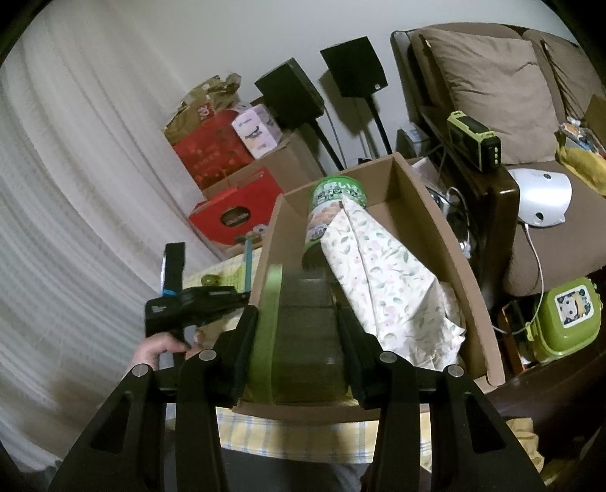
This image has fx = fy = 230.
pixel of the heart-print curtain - no heart-print curtain visible
depth of pixel column 109, row 289 - 50.1 cm
green-lidded container (x, y) - column 295, row 333
